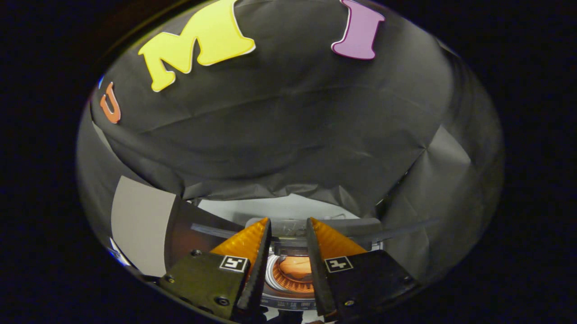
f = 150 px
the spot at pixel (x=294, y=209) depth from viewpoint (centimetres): 105.8
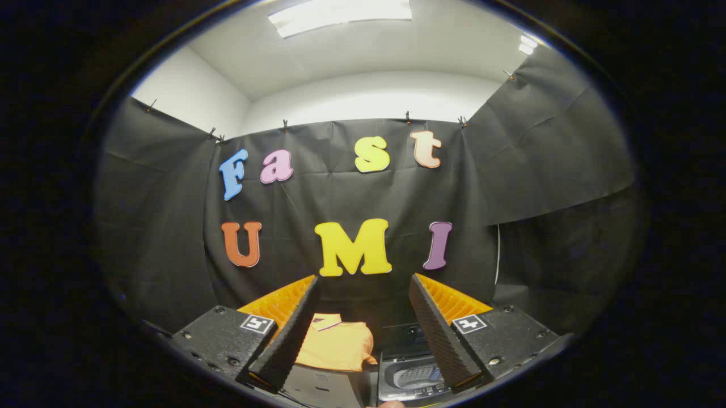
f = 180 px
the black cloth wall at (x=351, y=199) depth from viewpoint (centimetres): 87.3
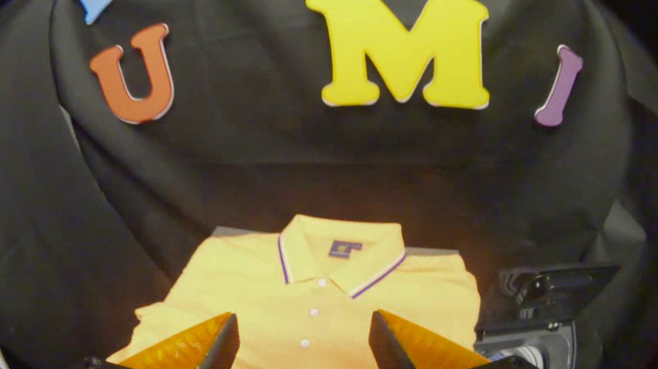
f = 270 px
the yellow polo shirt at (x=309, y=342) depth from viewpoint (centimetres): 21.1
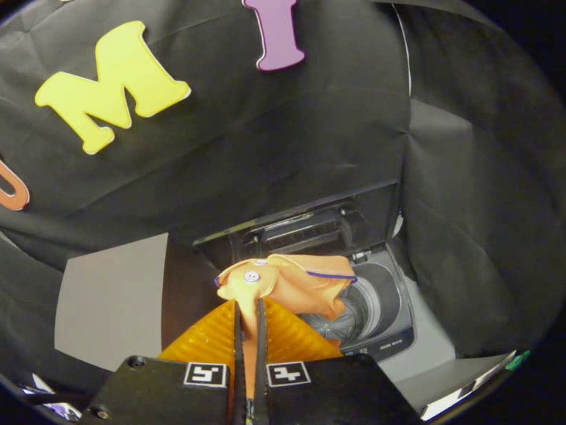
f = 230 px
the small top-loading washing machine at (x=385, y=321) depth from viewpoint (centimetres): 41.3
